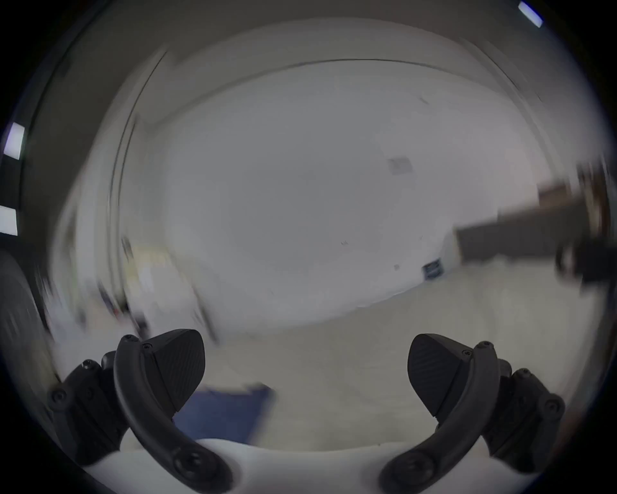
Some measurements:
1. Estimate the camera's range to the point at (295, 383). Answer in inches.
Roughly 19.9 inches.
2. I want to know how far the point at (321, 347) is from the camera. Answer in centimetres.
It's 73.3 centimetres away.
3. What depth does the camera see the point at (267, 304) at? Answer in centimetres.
131.7 centimetres.
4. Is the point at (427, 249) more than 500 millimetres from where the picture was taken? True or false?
true
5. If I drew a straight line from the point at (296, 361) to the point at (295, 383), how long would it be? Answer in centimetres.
Roughly 15.3 centimetres in a straight line.
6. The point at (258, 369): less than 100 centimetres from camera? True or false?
true
